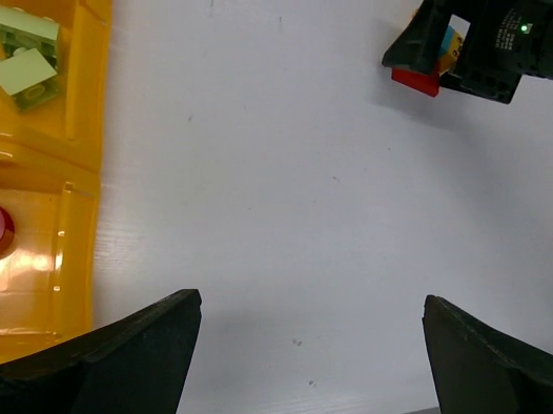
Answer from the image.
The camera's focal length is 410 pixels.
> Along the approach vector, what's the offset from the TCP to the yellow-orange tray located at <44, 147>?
0.11 m ahead.
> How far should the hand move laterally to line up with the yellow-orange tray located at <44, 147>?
0.15 m to the left, approximately.
